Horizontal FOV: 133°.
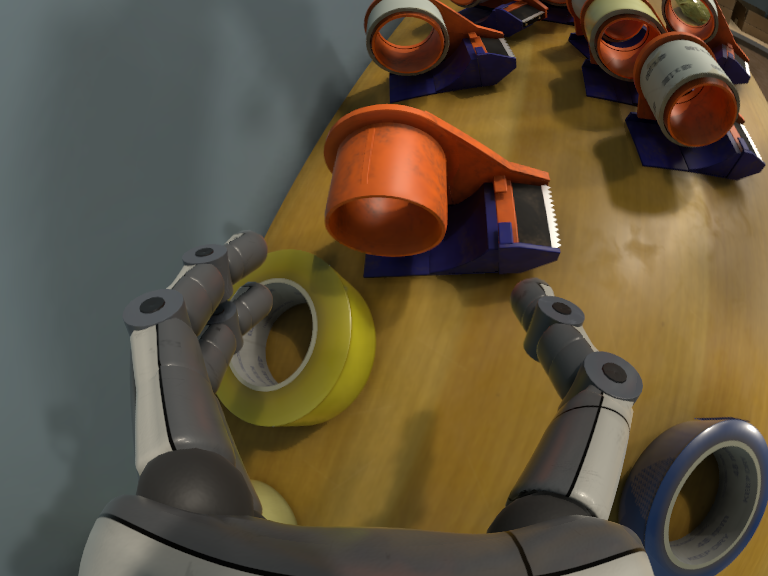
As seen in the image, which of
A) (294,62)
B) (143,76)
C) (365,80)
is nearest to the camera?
(143,76)

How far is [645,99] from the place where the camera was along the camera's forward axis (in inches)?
7.89

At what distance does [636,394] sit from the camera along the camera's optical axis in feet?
0.21

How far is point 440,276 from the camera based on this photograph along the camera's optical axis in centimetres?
24.7

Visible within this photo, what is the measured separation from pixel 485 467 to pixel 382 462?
0.235 ft

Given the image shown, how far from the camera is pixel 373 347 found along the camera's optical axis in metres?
0.24

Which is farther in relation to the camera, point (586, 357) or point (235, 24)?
point (235, 24)

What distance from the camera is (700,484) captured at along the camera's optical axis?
126 mm

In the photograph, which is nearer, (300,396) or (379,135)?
(379,135)

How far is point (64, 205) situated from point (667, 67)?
43.8 cm

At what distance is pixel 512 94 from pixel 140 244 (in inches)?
14.82

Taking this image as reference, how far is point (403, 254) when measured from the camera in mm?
221

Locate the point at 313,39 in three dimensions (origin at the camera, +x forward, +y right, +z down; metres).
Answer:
(0.288, -0.078, -0.276)

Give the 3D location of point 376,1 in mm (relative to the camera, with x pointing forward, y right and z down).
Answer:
(255, -8, -302)

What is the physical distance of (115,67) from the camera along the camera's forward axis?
13.4 centimetres

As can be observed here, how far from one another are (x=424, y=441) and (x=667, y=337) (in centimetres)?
19.3

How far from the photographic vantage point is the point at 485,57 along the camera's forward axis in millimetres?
269

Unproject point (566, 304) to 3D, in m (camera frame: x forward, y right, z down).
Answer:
(0.106, 0.065, 0.006)

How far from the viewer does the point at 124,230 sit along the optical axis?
0.19m

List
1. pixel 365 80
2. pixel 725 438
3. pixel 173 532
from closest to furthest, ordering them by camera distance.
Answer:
1. pixel 173 532
2. pixel 725 438
3. pixel 365 80

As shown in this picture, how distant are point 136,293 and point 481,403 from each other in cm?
26.8

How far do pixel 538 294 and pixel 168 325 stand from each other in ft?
0.38
